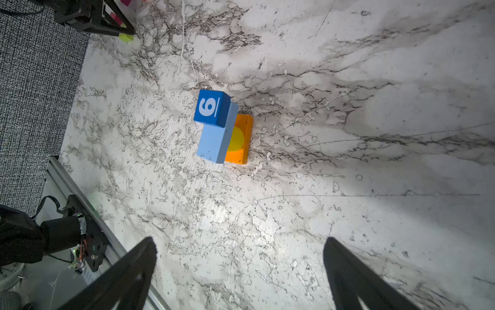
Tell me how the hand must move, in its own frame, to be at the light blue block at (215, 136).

left: 0.023 m, up: 0.019 m and forward: 0.101 m

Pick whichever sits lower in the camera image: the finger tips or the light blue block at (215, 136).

the finger tips

